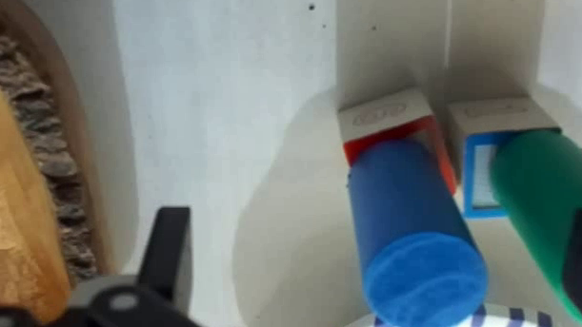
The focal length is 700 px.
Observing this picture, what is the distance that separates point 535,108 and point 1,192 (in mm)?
184

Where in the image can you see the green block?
(568, 201)

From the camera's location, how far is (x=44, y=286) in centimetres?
25.2

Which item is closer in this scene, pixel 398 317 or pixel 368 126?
pixel 398 317

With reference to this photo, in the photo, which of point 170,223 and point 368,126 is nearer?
point 170,223

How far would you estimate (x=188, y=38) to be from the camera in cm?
23.6

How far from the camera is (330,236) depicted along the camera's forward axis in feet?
0.88

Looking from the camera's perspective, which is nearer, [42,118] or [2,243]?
[42,118]

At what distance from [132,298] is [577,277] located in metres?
0.10

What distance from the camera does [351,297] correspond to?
279mm

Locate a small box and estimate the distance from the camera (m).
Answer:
[503,116], 0.228 m

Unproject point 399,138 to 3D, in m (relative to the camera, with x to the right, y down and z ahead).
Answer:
(0.033, -0.008, 0.216)

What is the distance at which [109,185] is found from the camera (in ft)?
0.85

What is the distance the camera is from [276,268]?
273 millimetres

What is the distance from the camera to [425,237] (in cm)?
16.6

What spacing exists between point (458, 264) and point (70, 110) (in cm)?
11.1

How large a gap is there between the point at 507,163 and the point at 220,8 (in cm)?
10.4

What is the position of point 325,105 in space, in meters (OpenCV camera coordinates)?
(0.012, -0.021, 0.246)

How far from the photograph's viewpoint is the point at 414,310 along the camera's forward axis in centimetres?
17.3

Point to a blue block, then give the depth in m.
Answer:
[417, 229], 0.168 m
